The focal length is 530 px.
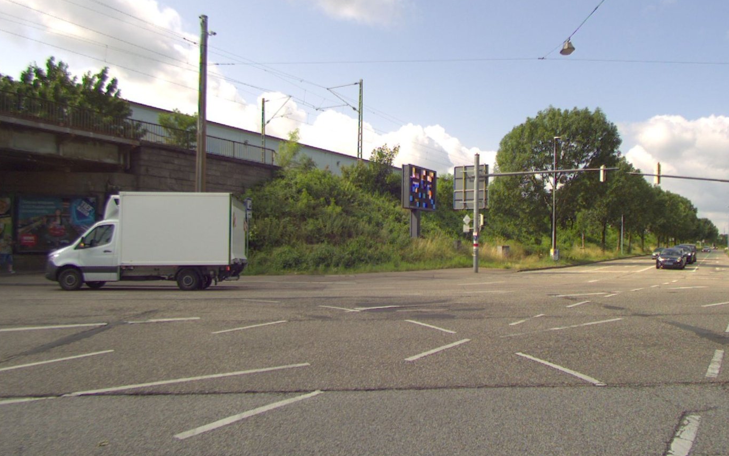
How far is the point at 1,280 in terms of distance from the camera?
814 inches

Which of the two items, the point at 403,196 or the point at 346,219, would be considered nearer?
the point at 346,219

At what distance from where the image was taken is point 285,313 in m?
10.1

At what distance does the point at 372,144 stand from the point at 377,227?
38.4 feet

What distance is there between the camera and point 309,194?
32405mm

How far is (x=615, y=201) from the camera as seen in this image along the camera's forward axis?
6287cm

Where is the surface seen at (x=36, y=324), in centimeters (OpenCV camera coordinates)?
(-541, 155, 903)

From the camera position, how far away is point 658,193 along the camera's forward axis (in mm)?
72357

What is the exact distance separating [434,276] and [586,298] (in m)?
13.5

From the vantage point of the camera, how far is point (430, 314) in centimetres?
971

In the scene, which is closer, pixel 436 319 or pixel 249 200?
pixel 436 319

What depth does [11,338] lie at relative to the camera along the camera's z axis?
312 inches

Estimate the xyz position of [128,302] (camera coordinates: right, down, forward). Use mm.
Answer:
(-5575, 1695, 12831)

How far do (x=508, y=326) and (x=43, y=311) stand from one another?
912 cm

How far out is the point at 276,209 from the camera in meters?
29.8

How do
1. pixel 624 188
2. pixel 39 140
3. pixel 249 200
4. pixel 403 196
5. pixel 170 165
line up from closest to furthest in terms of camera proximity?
pixel 39 140 → pixel 170 165 → pixel 249 200 → pixel 403 196 → pixel 624 188

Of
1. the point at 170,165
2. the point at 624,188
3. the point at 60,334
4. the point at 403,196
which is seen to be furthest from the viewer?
the point at 624,188

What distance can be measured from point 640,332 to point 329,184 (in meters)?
27.1

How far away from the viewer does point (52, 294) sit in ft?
51.0

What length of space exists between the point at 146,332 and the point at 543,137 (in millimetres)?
39947

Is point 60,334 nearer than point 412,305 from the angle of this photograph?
Yes

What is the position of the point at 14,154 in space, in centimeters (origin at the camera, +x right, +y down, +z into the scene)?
(-1618, -326, 2546)

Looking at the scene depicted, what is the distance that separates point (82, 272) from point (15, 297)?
2869mm
